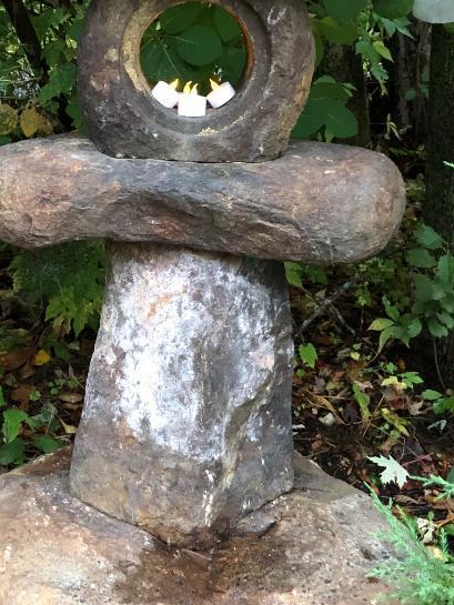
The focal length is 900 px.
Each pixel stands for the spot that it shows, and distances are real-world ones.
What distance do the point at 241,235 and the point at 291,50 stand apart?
0.46 m

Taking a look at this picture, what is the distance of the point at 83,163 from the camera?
215 centimetres

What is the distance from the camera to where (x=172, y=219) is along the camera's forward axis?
217 cm

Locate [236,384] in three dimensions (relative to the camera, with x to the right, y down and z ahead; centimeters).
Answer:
(2, 21, 239)

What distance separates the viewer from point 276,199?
2.09m

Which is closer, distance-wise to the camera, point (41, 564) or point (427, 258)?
point (41, 564)

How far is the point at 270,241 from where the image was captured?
2.13 metres

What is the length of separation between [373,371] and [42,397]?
1375mm

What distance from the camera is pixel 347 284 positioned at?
3715mm

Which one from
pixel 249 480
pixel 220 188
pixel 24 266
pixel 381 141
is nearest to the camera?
pixel 220 188

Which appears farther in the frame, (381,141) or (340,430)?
(381,141)

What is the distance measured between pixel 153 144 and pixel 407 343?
1865mm

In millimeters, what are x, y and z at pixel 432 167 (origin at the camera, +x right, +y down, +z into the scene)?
(829, -550, 3675)

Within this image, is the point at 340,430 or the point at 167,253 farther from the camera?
the point at 340,430

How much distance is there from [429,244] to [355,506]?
1346 millimetres

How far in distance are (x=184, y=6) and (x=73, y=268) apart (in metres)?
1.09

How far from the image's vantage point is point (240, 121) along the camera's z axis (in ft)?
7.11

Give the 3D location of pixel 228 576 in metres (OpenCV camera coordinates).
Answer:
(0.00, 0.68, 2.31)

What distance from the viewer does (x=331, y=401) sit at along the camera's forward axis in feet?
12.3

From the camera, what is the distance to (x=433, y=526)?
2971 millimetres

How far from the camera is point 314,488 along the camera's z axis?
2.64 metres

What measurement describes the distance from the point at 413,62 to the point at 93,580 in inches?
179

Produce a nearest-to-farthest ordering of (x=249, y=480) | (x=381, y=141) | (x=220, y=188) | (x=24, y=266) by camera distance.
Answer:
(x=220, y=188) < (x=249, y=480) < (x=24, y=266) < (x=381, y=141)
